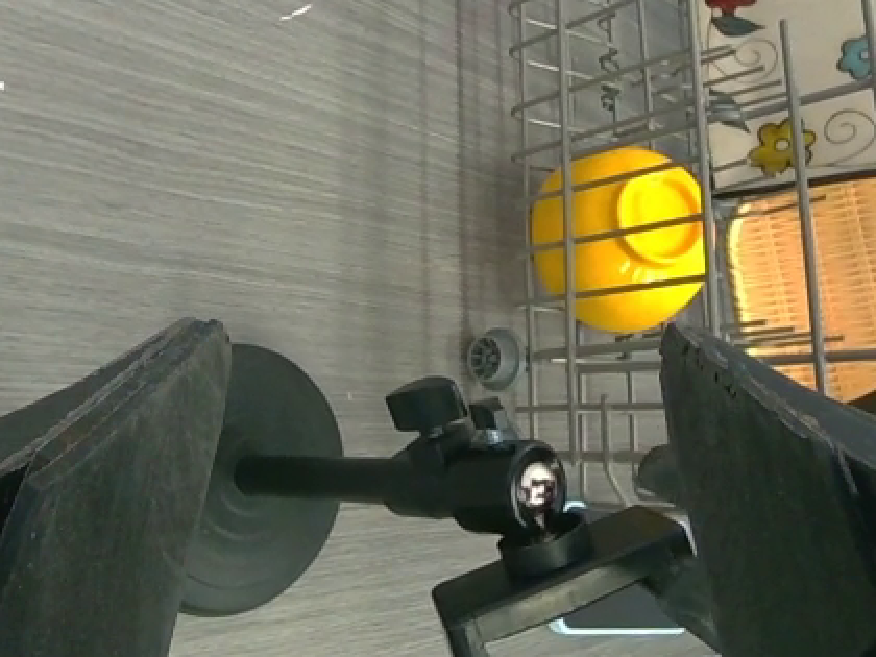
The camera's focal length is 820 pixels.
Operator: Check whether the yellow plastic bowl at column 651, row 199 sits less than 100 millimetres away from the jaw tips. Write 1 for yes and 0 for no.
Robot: 0
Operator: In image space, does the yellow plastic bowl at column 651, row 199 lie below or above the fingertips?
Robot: above
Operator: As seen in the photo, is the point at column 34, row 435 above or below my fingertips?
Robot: below
